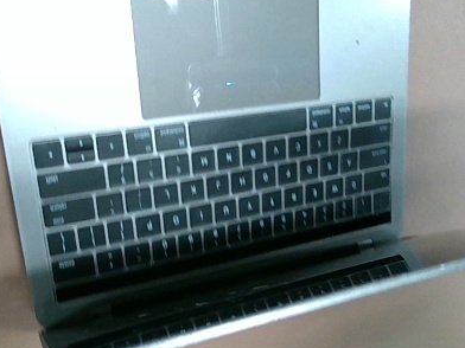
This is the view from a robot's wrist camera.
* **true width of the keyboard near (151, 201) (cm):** 10.0
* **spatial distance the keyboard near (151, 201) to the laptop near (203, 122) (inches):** 2.4
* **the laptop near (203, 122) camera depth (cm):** 30.1
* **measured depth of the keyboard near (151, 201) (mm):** 300
